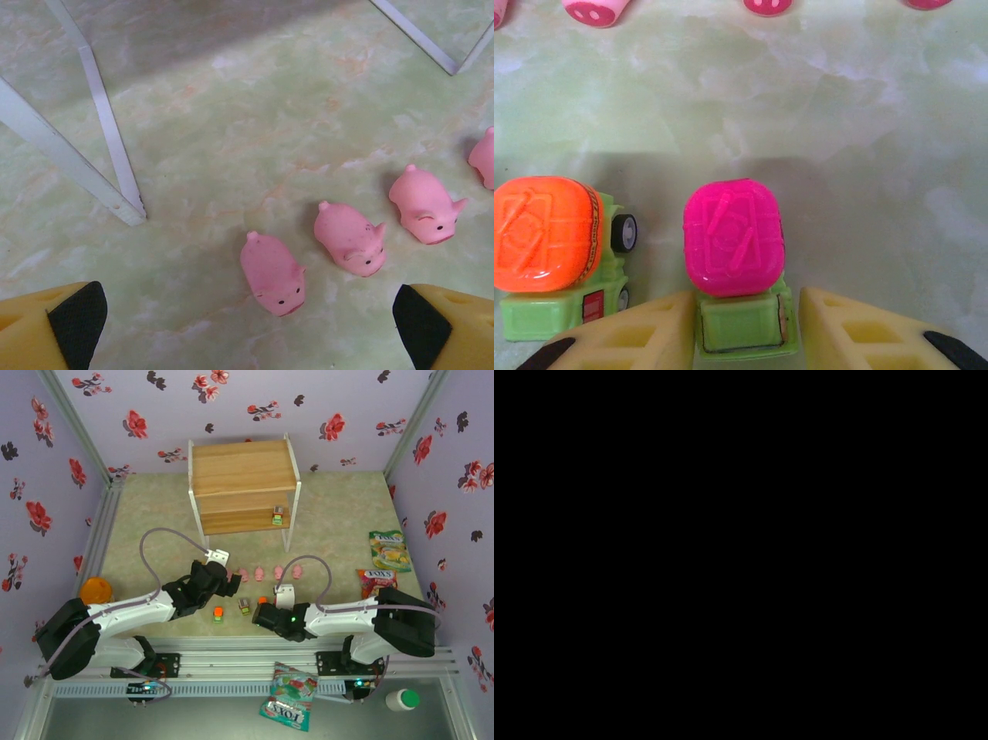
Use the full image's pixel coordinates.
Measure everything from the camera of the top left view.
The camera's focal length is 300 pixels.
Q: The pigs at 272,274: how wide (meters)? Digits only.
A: 0.030
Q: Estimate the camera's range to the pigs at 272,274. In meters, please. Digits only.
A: 0.166
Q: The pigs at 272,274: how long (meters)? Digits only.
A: 0.046
